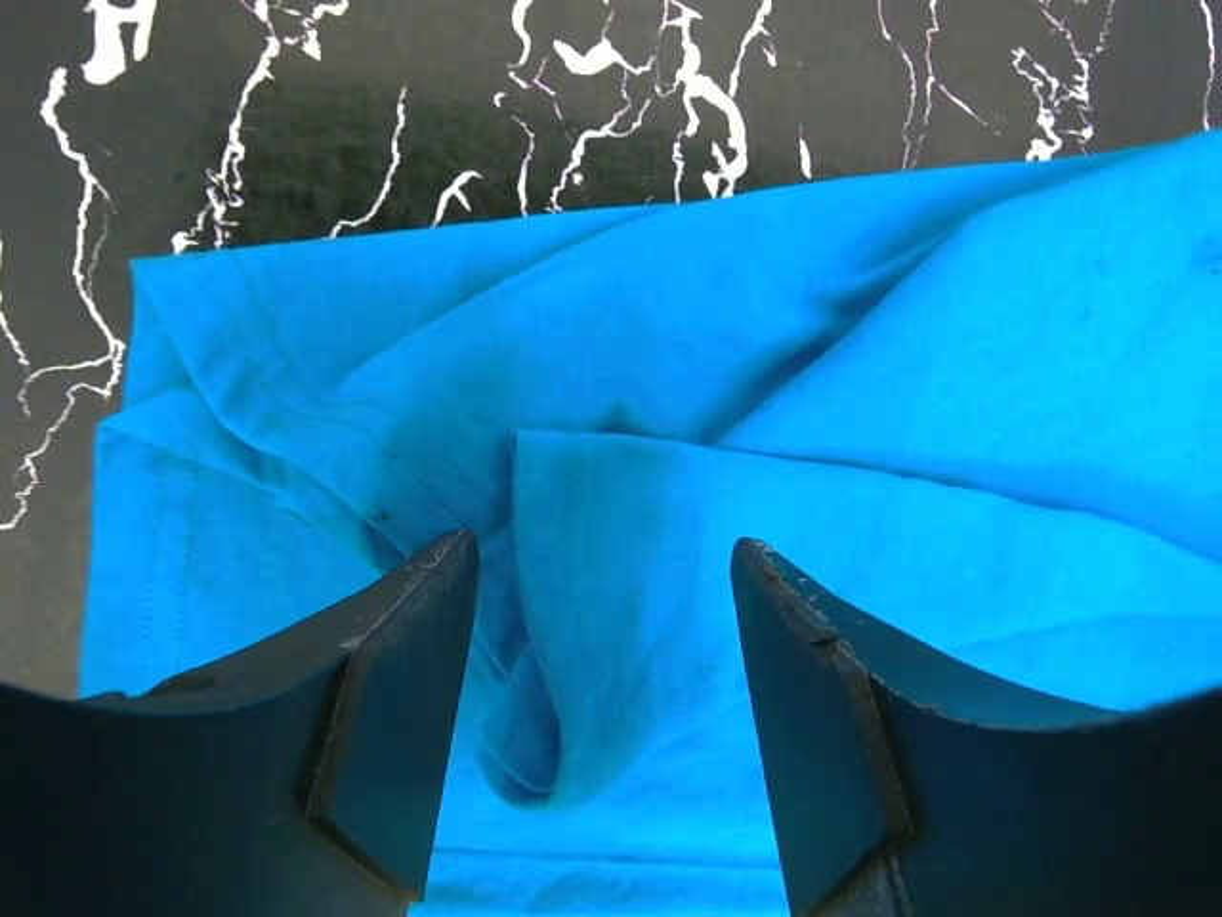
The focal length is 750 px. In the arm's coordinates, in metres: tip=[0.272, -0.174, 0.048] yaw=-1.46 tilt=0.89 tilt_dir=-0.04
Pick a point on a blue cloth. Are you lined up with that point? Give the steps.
Blue cloth: pixel (940, 383)
Where the gripper would land, going straight down: (592, 554)
Offset right in the image ≈ 0.086 m
Offset up in the image ≈ 0.041 m
Image right, in the arm's axes = (cos(yaw), sin(yaw)) = (cos(-1.46), sin(-1.46)) = (0.111, -0.994)
Image up, in the arm's axes = (-sin(yaw), cos(yaw)) = (0.994, 0.111)
Move = offset right × image right + offset up × image up = 0.086 × (0.111, -0.994) + 0.041 × (0.994, 0.111) = (0.050, -0.081) m
Goal = tip + move = (0.272, -0.174) + (0.050, -0.081) = (0.322, -0.255) m
Distance to move = √(0.050² + (-0.081)²) = 0.095 m
Lined up (within 0.02 m)? 0.095 ≥ 0.02, so no
